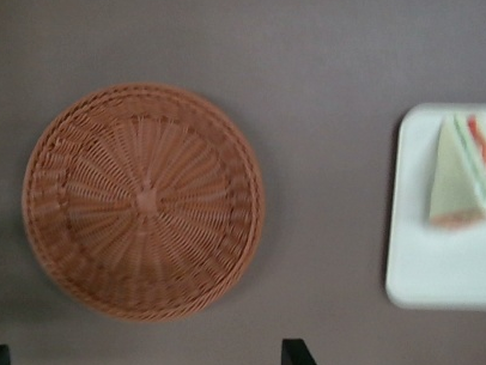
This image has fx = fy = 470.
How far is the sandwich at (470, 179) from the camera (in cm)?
60.5
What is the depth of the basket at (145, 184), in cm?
57.0
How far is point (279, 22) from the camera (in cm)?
58.2
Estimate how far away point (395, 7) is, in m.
0.579
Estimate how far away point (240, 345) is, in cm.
65.1
